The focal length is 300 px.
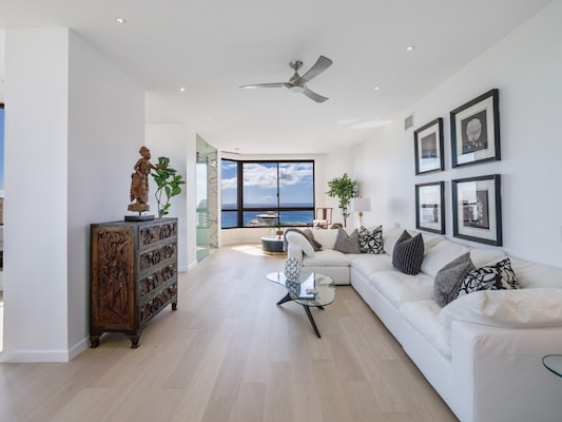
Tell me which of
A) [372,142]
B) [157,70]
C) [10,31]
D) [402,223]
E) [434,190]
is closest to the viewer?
[10,31]

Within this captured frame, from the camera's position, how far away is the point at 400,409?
1.99 m

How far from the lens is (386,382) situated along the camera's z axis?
229 cm

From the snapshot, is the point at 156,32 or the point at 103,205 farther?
the point at 103,205

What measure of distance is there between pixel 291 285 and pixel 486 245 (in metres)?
2.20

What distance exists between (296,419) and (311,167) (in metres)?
8.74

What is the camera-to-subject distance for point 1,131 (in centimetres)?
472

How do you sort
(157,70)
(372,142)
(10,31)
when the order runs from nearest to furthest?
(10,31) < (157,70) < (372,142)

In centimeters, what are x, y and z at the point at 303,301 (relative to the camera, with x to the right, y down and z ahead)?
(24, 97, 329)

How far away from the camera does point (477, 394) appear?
1.71 metres

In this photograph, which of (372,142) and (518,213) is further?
(372,142)

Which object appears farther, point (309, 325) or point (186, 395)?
point (309, 325)

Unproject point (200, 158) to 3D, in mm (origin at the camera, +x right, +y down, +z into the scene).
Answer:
(-1850, -1220, 6926)

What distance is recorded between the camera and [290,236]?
16.9ft

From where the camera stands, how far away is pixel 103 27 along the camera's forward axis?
2.60 metres

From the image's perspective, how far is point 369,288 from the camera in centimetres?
383

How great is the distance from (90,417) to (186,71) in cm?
328

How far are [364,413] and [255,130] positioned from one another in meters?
5.41

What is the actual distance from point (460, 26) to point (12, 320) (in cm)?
469

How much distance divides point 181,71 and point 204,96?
2.68ft

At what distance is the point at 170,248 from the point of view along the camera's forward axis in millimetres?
3754

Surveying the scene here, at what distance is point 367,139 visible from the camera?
7.37 m

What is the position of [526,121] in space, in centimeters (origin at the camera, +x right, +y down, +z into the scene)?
(215, -78, 257)
